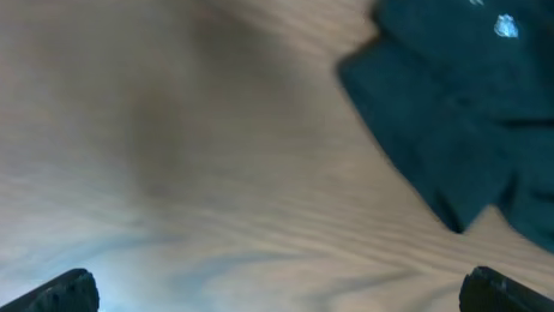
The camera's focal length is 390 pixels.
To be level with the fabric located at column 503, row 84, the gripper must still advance 0.344 m.
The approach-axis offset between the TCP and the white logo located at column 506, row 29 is 0.370 m.
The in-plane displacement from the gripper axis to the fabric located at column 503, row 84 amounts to 0.244 m right and 0.050 m down.
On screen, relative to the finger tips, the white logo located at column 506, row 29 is higher.
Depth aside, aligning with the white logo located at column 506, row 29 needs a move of 0.247 m right and 0.005 m up.
